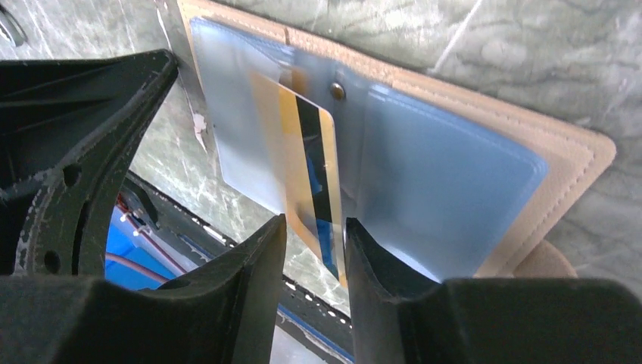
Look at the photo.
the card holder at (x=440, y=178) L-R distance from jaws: right by 43 millimeters
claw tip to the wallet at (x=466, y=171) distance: 72 millimeters
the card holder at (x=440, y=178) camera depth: 107 millimeters
